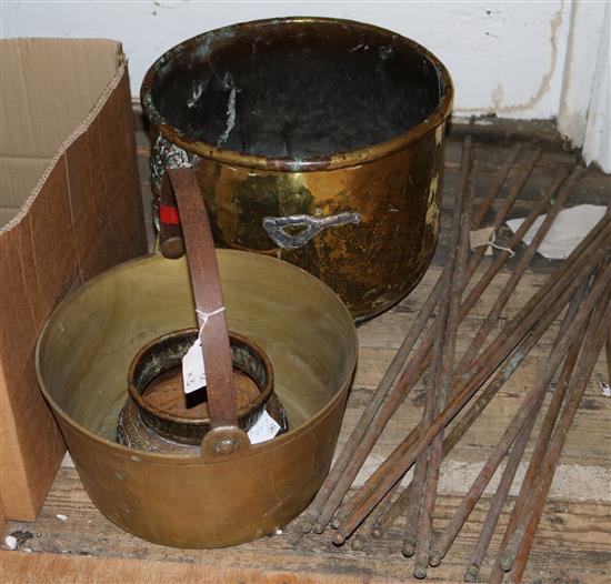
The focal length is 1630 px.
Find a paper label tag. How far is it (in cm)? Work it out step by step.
Location: (193, 369)
Edges: (191, 392), (198, 338)
Span in the image = √((198 − 191)² + (392 − 338)²) = 54 px
Real span ≈ 5.1 cm
Distance from the camera = focal length × real span ÷ span in the image = 1630 × 5.1 ÷ 54 = 153.9 cm
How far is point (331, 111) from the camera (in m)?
1.99
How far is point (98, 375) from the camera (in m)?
1.76
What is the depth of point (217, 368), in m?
1.43
